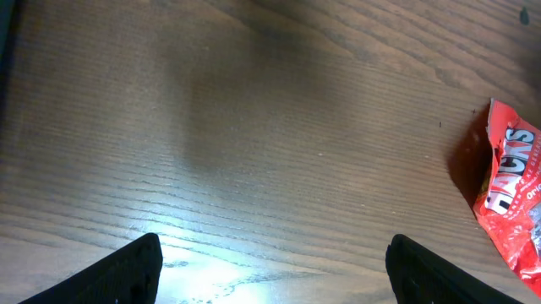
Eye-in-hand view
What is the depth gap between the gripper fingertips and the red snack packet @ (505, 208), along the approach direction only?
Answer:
11.8 centimetres
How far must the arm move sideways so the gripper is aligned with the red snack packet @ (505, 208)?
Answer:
right 20.1 centimetres
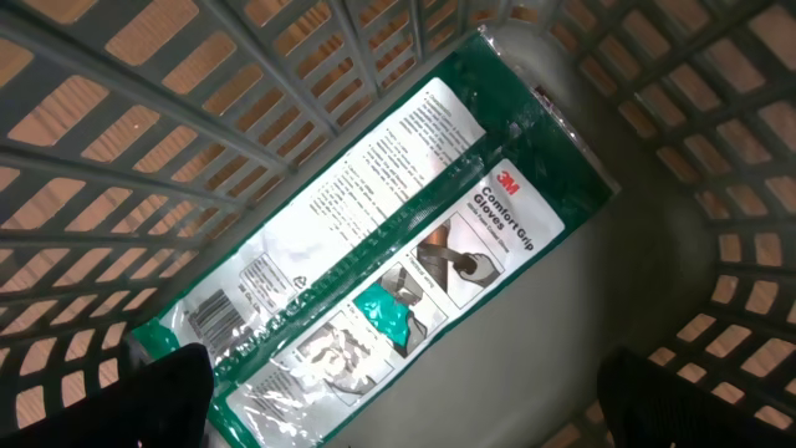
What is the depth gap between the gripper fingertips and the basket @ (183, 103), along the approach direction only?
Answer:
7.6 centimetres
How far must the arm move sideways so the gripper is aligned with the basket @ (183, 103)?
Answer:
left 7.7 centimetres
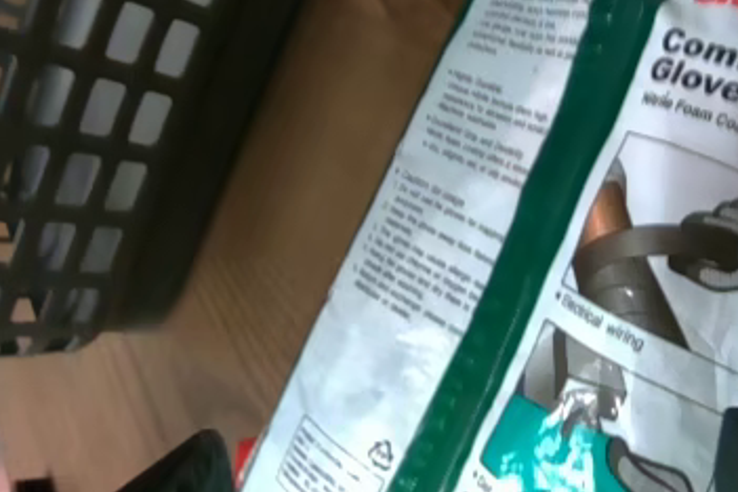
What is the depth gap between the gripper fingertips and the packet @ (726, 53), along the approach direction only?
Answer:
7.4 centimetres
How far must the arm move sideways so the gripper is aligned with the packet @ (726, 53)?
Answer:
right 5.7 centimetres
